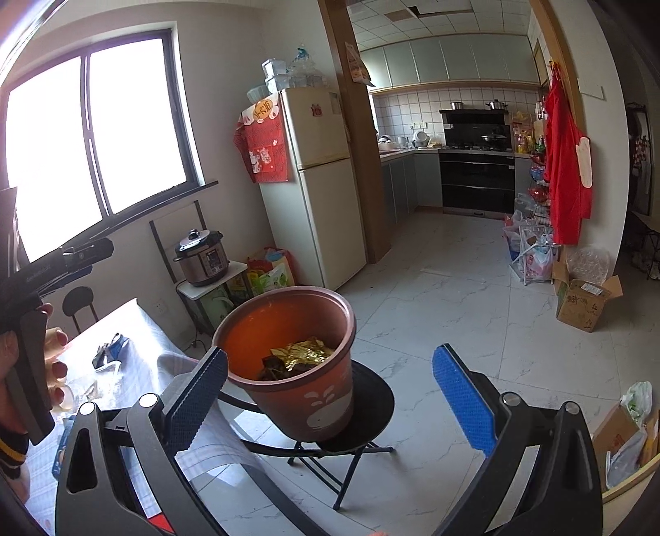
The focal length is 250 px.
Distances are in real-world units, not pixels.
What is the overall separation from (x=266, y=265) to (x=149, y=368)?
4.772 feet

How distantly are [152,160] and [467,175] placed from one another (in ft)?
9.945

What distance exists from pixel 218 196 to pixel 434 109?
2.921 m

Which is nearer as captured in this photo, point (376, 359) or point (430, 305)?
point (376, 359)

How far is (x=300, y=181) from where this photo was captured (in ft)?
4.552

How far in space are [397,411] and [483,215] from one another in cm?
257.3

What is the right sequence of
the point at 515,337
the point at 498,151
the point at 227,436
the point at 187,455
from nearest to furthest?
1. the point at 187,455
2. the point at 227,436
3. the point at 515,337
4. the point at 498,151

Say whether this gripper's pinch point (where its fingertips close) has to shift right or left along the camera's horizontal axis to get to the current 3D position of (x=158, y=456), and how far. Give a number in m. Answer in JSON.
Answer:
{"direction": "left", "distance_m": 0.044}

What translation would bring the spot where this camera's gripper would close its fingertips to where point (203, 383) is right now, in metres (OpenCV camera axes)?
(-0.049, 0.005, -0.047)

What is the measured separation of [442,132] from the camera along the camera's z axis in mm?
2738

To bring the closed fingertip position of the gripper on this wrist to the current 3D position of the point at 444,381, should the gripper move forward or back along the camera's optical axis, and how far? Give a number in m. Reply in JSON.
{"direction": "back", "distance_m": 0.035}

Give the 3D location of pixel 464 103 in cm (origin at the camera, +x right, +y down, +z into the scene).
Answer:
(172.9, -217.3, 233.0)

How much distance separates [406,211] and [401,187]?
310 mm

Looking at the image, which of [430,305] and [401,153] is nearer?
[430,305]

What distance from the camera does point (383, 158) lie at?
217.0cm

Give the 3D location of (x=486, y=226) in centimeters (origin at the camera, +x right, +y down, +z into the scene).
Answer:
(169.6, -51.4, 230.6)

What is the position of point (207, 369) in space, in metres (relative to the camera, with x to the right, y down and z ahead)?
(-0.047, 0.037, 0.087)

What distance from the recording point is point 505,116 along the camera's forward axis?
2052 millimetres

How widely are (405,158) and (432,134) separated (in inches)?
29.56

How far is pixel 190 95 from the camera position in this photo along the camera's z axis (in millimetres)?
1202

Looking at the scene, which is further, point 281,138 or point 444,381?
point 281,138

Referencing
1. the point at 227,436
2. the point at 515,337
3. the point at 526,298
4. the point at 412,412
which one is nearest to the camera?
the point at 227,436

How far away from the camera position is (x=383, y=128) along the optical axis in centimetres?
322.0

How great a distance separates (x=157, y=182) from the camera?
134.6 cm

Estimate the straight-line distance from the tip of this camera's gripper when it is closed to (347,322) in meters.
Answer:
0.291

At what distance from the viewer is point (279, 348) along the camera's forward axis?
512mm

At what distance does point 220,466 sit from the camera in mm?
172
